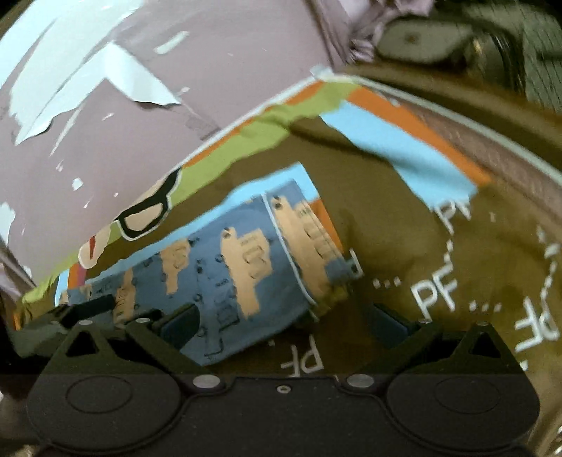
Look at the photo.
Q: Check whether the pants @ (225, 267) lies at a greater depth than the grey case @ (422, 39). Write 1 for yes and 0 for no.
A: 0
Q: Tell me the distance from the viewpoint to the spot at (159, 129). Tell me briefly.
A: Around 42.7 cm.
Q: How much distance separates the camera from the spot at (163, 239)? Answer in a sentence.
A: The camera is 31.4 cm from the spot at (163, 239).
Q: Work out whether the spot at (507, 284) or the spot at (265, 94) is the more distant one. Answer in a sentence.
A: My answer is the spot at (265, 94).
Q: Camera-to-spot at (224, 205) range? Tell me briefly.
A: 29.0 cm.
